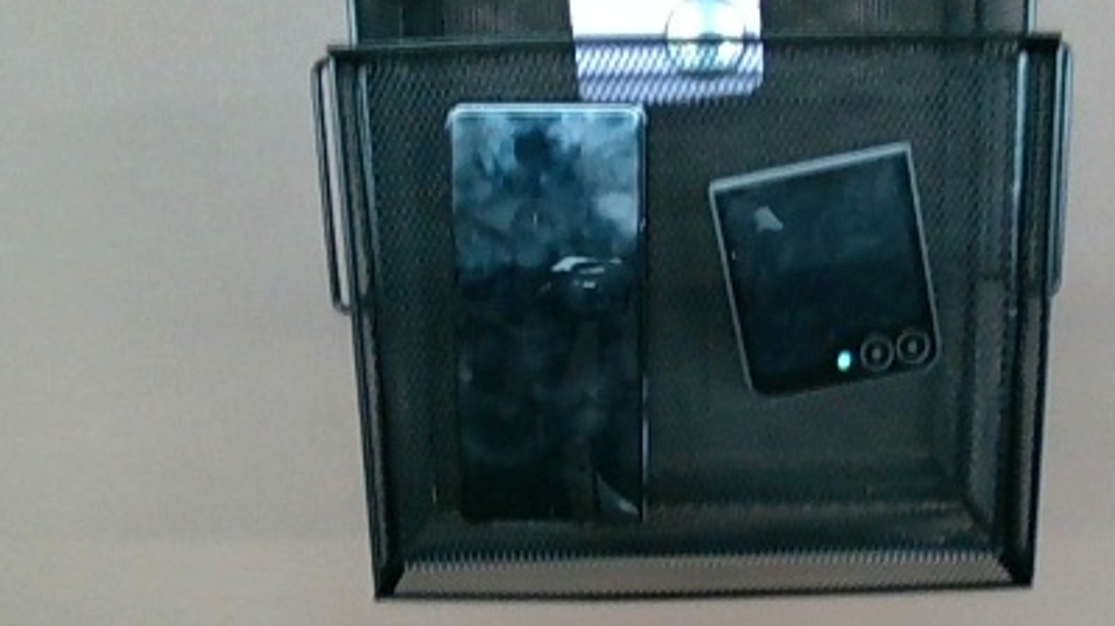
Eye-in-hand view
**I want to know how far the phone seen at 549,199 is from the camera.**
41.8 centimeters

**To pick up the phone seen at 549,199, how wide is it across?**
7.3 centimeters

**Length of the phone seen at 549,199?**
16.9 centimeters

